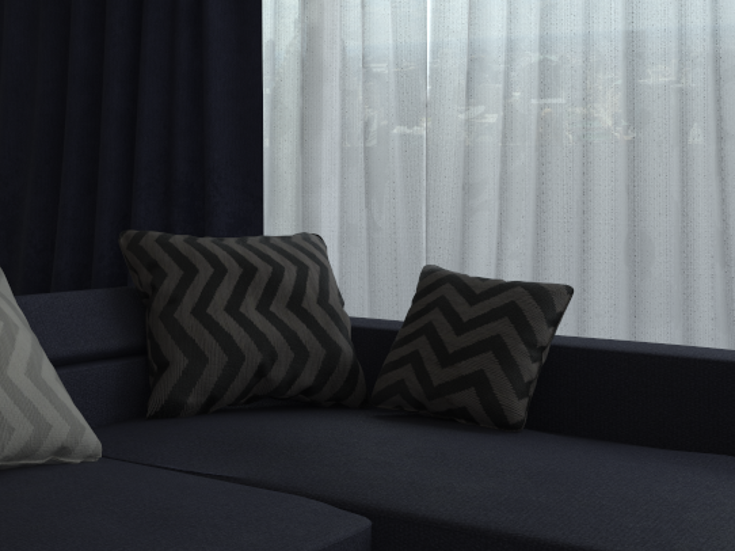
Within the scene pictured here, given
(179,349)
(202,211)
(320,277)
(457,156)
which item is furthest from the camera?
(202,211)

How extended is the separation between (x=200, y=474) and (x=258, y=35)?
6.58 ft

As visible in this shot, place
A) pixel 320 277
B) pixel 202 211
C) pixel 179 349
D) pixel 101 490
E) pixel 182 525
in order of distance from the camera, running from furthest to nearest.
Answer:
pixel 202 211
pixel 320 277
pixel 179 349
pixel 101 490
pixel 182 525

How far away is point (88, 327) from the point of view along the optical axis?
9.27ft

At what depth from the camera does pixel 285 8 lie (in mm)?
4026

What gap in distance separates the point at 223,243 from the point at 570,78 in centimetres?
119

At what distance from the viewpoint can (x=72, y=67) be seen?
438 cm

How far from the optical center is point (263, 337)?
292 centimetres

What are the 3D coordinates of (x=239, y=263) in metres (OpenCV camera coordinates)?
(-0.32, -0.03, 3.01)

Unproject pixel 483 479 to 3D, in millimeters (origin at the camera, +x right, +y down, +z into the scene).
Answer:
(210, 370, 2313)

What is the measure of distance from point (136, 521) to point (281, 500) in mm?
296

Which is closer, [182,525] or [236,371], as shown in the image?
[182,525]

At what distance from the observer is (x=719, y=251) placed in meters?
3.34

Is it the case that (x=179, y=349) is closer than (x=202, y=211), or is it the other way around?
(x=179, y=349)

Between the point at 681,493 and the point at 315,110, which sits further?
the point at 315,110

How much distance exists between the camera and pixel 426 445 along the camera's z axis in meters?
2.51

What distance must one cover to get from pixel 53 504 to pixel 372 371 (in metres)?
1.25

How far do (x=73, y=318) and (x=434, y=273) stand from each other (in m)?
0.89

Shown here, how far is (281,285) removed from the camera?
9.90 feet

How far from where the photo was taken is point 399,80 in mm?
3797

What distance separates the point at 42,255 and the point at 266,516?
109 inches

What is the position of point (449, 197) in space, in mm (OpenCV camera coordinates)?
(255, -244, 3772)

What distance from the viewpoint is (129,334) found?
2920 millimetres
